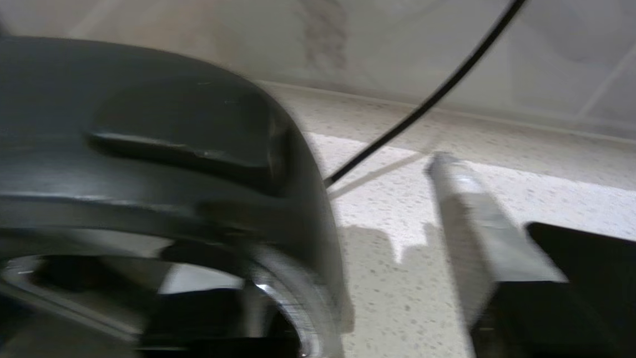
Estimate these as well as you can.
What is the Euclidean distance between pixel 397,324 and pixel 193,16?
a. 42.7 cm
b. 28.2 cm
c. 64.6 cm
b.

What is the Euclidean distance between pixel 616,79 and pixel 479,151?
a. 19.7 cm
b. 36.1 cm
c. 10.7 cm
c.

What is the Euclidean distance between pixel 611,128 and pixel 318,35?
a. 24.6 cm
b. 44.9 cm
a.

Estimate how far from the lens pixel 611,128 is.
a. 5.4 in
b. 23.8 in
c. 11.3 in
c.

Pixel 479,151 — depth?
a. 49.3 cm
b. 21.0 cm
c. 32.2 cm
c.

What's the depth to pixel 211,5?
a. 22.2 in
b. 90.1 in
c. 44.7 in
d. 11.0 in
d.

